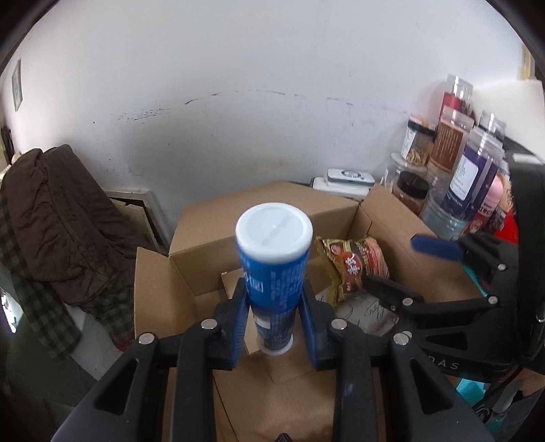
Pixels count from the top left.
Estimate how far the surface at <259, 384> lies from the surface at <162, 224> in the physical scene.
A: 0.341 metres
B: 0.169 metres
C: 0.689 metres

C: 0.689 metres

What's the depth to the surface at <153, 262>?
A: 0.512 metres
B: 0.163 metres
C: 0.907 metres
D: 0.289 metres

B: 0.163 metres

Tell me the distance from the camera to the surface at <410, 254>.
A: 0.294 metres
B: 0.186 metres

B: 0.186 metres

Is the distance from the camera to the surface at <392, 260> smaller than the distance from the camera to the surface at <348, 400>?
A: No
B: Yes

A: No

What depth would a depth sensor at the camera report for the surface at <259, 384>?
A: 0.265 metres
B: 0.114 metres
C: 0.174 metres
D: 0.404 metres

C: 0.174 metres

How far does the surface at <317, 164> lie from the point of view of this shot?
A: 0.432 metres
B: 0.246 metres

A: 0.432 metres

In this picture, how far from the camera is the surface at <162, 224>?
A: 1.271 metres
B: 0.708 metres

B: 0.708 metres

